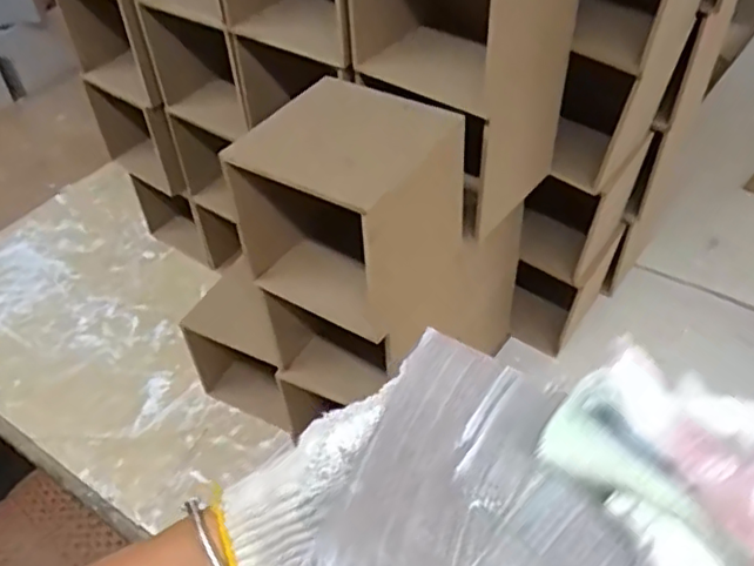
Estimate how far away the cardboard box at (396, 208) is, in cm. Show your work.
Edge pixels: (362, 85), (362, 337)
Actual span: about 17.1 cm
Span in the image = 337 - 85 = 252 px
Focal length: about 710 px
Distance = focal length * actual span / span in the image = 710 * 17.1 / 252 = 48.2 cm
